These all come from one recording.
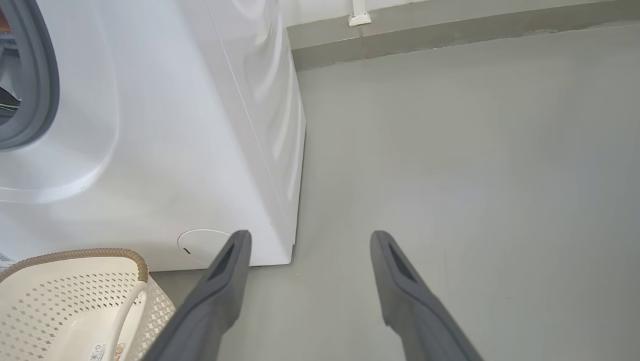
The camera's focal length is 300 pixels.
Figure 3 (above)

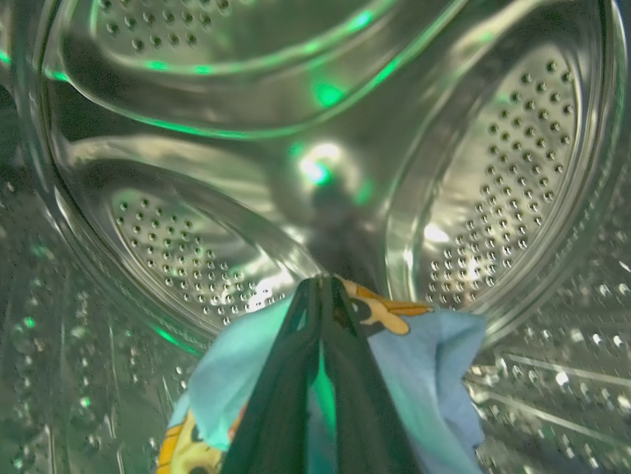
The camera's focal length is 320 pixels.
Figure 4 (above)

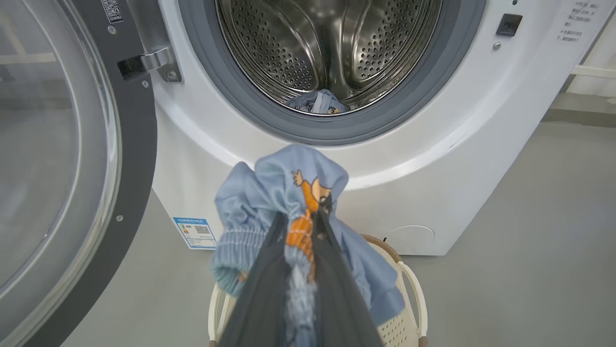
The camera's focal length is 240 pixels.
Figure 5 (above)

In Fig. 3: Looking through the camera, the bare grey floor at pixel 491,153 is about 55.7 centimetres away.
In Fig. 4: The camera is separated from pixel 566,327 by 25.7 centimetres.
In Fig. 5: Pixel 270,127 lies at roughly 32.9 centimetres from the camera.
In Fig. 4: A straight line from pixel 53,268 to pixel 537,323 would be 40.2 centimetres long.
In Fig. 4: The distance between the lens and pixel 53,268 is 26.1 centimetres.
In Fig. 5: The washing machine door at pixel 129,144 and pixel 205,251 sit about 35.7 centimetres from each other.
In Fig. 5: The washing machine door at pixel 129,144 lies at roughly 23.2 centimetres from the camera.
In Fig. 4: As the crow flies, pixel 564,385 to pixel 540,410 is 2.7 centimetres.
